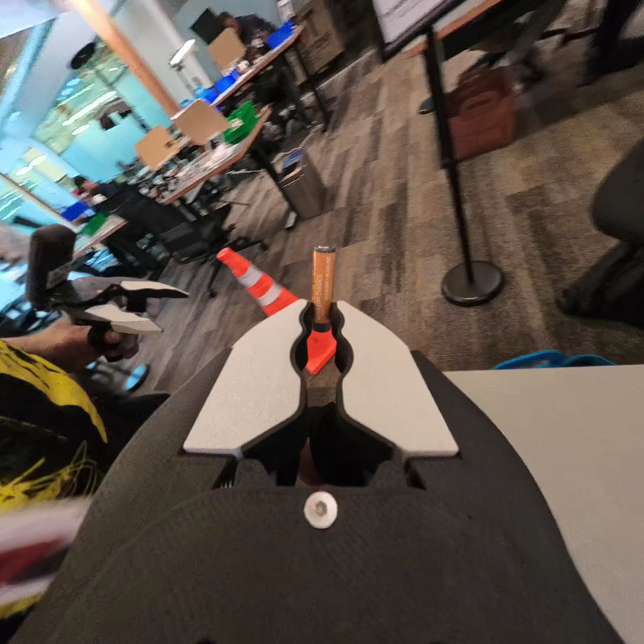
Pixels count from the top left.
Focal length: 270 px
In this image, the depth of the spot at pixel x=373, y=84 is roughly 339.0 centimetres.
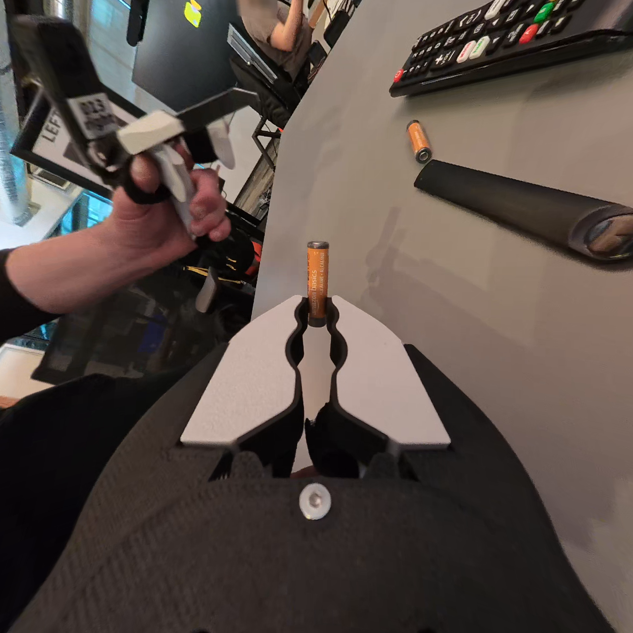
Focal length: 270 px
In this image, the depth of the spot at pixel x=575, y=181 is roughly 10.9 centimetres.
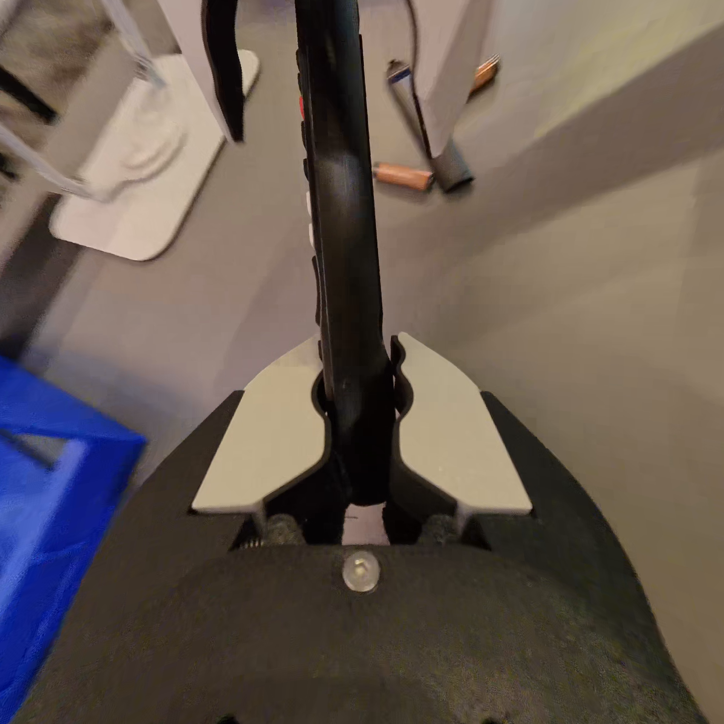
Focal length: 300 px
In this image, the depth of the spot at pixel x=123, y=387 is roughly 23.3 centimetres.
